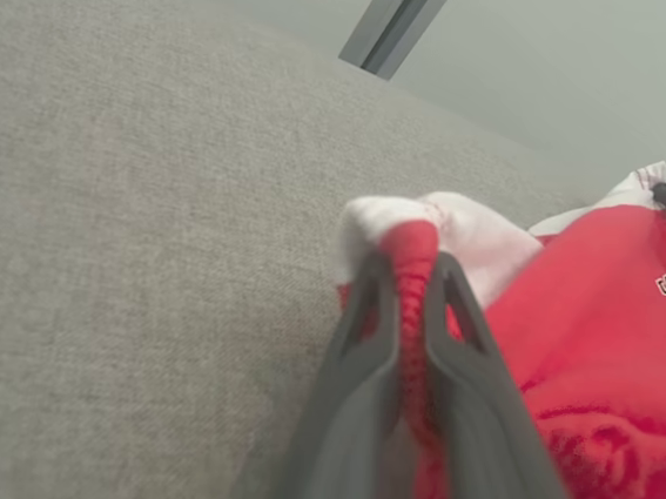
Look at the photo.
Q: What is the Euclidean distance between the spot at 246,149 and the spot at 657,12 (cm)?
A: Roughly 62 centimeters.
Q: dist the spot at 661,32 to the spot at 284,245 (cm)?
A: Roughly 66 centimeters.
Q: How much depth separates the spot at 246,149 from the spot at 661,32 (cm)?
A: Roughly 43 centimeters.
